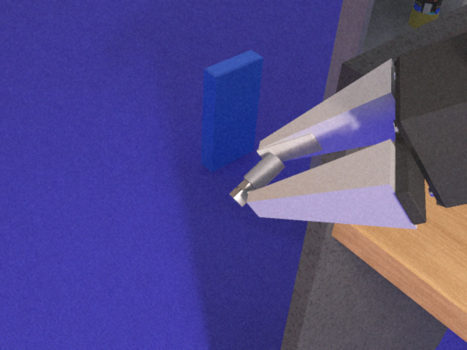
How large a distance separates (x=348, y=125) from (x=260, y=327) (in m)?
1.111

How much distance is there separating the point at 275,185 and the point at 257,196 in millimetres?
11

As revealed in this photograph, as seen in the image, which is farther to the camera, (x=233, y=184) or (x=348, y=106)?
(x=233, y=184)

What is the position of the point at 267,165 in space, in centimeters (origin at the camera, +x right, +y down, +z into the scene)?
(1.8, -0.5, 30.6)

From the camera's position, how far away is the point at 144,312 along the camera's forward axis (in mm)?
1348

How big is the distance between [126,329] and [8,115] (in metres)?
0.927

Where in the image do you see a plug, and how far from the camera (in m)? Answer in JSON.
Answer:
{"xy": [257, 178], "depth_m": 0.305}

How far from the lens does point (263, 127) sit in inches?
74.86

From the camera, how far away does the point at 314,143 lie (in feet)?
0.998

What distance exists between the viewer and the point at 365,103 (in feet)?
0.918

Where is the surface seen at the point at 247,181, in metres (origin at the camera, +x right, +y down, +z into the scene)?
(0.008, 0.004, 0.308)

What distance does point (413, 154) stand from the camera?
25.0cm

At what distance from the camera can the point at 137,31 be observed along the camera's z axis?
2327 mm

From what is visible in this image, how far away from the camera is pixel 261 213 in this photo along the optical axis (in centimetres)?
29.5

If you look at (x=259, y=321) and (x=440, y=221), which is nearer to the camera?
(x=440, y=221)

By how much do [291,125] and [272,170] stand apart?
27mm

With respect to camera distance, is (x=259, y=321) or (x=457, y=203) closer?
(x=457, y=203)

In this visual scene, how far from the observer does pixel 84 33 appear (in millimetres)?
2293
